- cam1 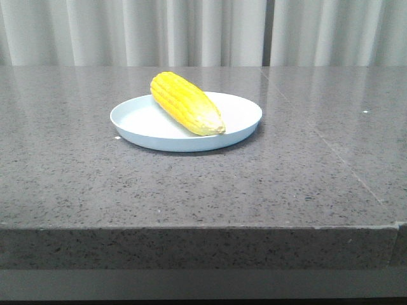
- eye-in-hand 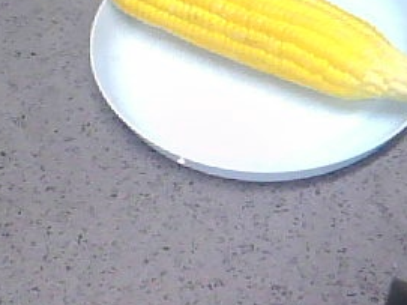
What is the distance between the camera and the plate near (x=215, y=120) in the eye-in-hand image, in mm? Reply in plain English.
The plate near (x=215, y=120) in the eye-in-hand image is at a depth of 374 millimetres.

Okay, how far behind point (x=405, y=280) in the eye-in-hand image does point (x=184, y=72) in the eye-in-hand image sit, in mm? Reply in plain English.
Subtracting the depth of point (x=405, y=280) in the eye-in-hand image from that of point (x=184, y=72) in the eye-in-hand image gives 77 millimetres.

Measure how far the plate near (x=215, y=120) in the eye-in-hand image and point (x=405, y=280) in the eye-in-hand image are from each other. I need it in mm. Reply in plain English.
Taking depth into account, the plate near (x=215, y=120) in the eye-in-hand image and point (x=405, y=280) in the eye-in-hand image are 121 millimetres apart.

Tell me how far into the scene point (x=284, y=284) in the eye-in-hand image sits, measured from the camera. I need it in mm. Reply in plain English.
The distance from the camera to point (x=284, y=284) in the eye-in-hand image is 321 millimetres.

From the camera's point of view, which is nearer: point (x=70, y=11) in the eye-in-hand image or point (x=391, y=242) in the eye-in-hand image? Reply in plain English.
Looking at point (x=70, y=11) in the eye-in-hand image and point (x=391, y=242) in the eye-in-hand image, the camera sits closer to point (x=391, y=242) in the eye-in-hand image.

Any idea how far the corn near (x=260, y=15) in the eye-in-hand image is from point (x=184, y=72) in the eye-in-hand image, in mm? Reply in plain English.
Point (x=184, y=72) in the eye-in-hand image lies at a distance from the corn near (x=260, y=15) in the eye-in-hand image of about 58 millimetres.

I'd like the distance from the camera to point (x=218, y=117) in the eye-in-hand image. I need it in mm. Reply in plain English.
Looking through the camera, point (x=218, y=117) in the eye-in-hand image is about 375 millimetres away.

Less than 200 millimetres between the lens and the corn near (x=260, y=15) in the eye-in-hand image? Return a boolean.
false

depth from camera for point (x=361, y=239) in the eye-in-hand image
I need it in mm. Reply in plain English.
The z-distance from the camera to point (x=361, y=239) in the eye-in-hand image is 333 millimetres.

